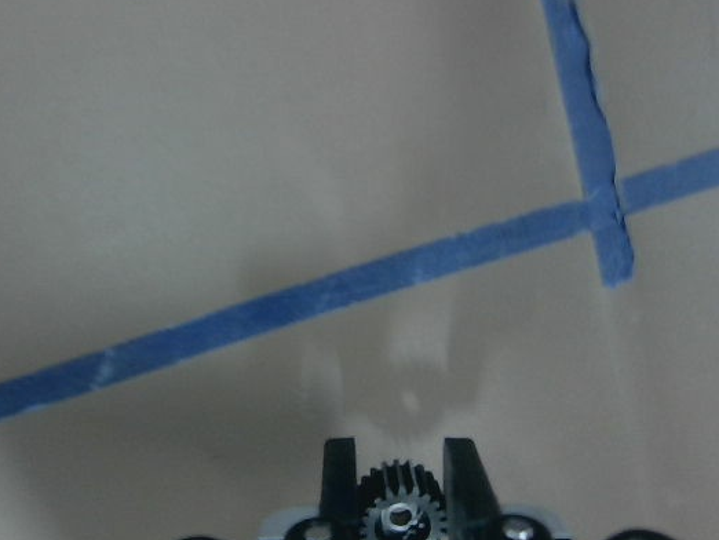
1. Estimate how far from the lens pixel <119, 226> is. Give it in centimetres.
15.9 cm
2. Estimate how far from the lens pixel <597, 135> is. Give it in centimetres.
16.2 cm
3. Estimate how far from the lens pixel <412, 265> is. Give it in centimetres.
16.8 cm
